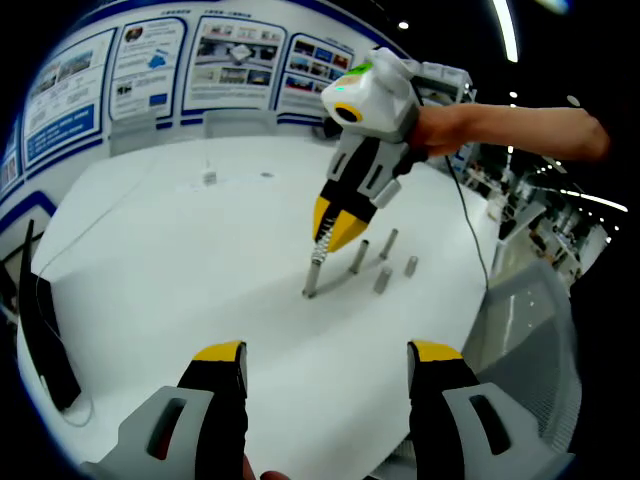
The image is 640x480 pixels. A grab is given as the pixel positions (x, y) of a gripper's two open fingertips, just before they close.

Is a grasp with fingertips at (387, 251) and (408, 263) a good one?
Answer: No

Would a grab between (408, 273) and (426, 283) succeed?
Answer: No

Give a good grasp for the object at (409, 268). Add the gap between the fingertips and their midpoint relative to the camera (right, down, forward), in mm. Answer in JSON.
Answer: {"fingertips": [[401, 262], [419, 272]], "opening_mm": 37, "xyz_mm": [156, 39, 358]}

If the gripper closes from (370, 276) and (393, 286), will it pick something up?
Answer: Yes

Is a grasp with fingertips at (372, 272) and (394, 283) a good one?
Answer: Yes

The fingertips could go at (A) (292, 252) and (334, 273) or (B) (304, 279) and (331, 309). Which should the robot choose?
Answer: A

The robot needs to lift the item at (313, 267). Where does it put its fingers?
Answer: [[291, 263], [339, 263]]

